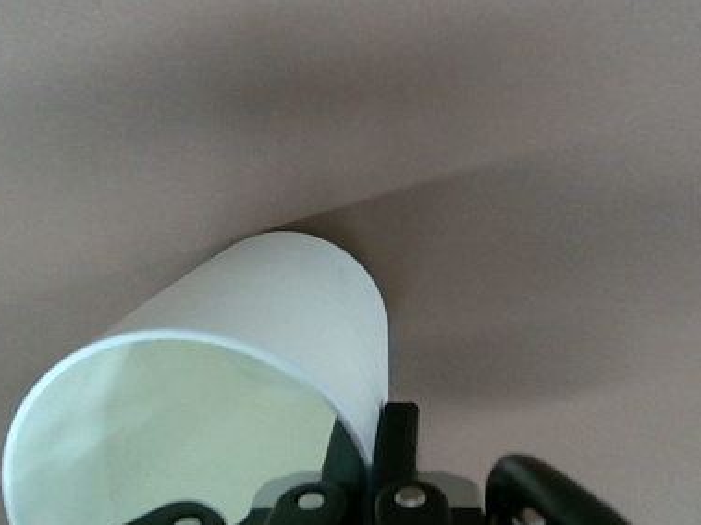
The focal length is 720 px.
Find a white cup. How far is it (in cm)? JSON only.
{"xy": [215, 396], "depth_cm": 21.2}
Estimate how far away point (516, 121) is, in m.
0.191
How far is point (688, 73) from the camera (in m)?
0.185
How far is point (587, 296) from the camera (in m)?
0.207
